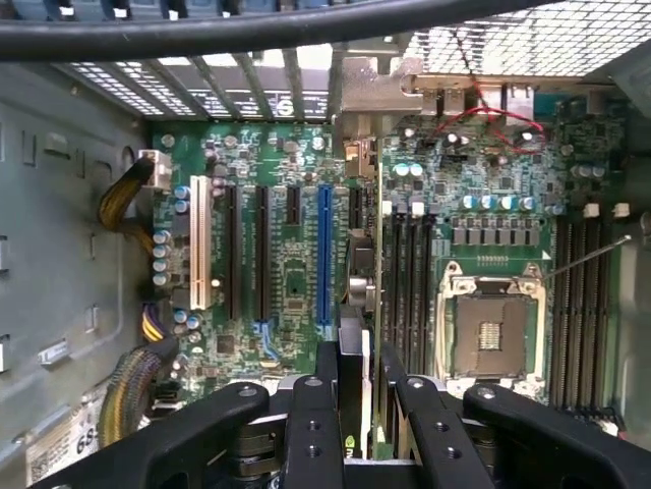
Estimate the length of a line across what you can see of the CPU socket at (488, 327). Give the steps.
Physical size ~ 7.7 cm
Endpoints: (435, 327), (544, 329)
Size in pixels = sqrt((544 - 435)**2 + (329 - 327)**2) = 109 px
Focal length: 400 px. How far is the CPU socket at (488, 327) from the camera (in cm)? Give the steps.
Distance = focal length * physical size / size in pixels = 400 * 7.7 / 109 = 28.3 cm
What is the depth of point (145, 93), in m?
0.210
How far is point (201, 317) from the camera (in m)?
0.271
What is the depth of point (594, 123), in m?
0.272
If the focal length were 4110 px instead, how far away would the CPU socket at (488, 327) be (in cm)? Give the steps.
Distance = focal length * physical size / size in pixels = 4110 * 7.7 / 109 = 290.3 cm
